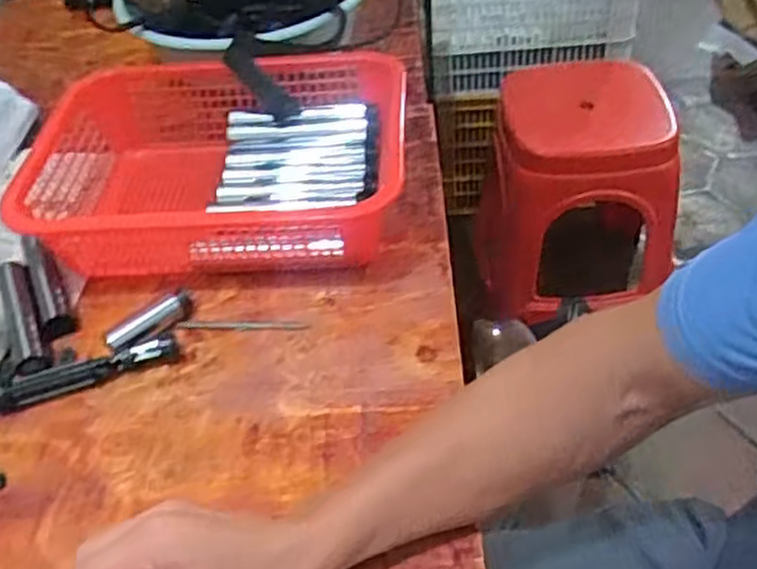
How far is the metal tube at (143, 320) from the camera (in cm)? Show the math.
Edge pixels: (108, 347), (191, 298)
Real span ≈ 8.1 cm
Span in the image = √((191 - 108)² + (347 - 298)²) = 96 px
Focal length ≈ 750 px
Distance from the camera = focal length × real span / span in the image = 750 × 8.1 / 96 = 63.3 cm
